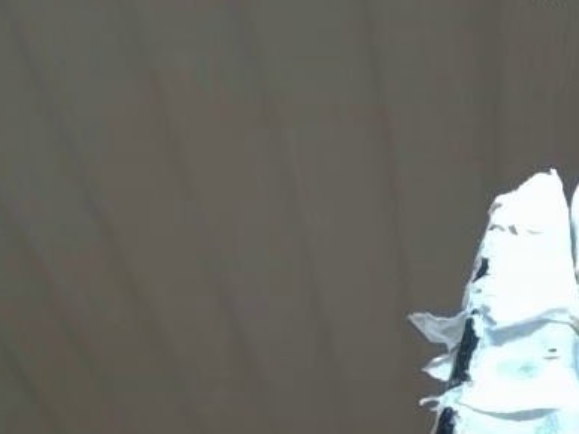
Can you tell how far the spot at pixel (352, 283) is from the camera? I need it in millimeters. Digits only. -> 477
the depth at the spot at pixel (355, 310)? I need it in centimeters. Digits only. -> 49.3
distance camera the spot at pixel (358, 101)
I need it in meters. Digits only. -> 0.390
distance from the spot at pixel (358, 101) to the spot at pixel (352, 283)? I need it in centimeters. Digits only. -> 11.6
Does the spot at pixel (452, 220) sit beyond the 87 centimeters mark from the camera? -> No
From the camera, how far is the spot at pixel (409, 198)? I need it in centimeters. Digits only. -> 42.6
